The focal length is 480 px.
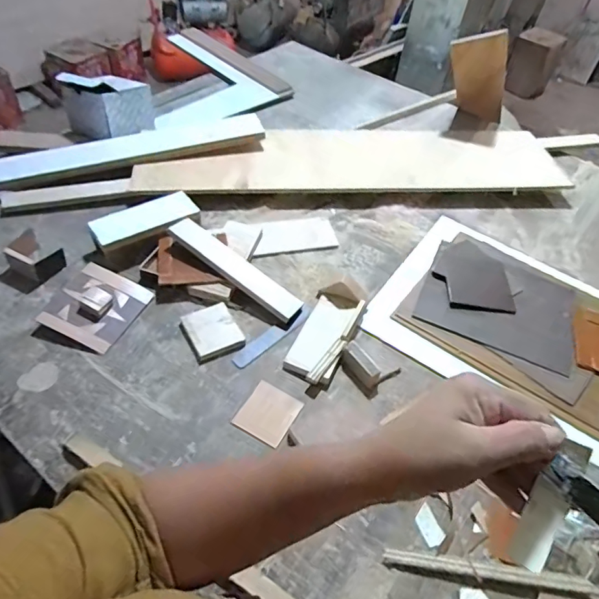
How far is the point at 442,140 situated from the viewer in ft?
3.449

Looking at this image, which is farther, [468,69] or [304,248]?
[468,69]

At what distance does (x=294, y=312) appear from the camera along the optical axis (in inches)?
28.87

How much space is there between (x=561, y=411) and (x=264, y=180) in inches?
24.47

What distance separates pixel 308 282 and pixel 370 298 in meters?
0.104

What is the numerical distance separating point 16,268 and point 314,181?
0.555 meters

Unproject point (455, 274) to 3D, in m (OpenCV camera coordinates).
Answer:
(0.258, -0.041, 0.788)

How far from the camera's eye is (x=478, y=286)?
77.6 cm

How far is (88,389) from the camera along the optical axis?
61.0cm

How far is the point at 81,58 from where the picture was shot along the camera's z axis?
2.392m

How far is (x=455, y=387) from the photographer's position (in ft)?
0.968

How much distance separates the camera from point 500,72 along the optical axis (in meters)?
1.050

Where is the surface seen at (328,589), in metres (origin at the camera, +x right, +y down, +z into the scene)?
(0.030, 0.300, 0.493)

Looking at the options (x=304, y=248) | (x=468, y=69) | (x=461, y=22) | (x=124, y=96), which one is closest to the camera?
(x=304, y=248)

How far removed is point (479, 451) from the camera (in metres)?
0.264

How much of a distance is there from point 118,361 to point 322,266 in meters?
0.352

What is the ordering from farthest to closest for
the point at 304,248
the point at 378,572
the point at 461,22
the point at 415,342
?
the point at 461,22
the point at 304,248
the point at 415,342
the point at 378,572

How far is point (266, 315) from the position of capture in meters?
0.723

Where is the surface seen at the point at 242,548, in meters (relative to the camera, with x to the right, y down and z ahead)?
(-0.039, 0.168, 0.322)

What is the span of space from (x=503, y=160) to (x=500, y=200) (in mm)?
119

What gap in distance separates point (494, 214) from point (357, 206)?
0.270 m

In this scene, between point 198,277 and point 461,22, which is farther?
point 461,22

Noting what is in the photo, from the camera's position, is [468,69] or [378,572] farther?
[468,69]
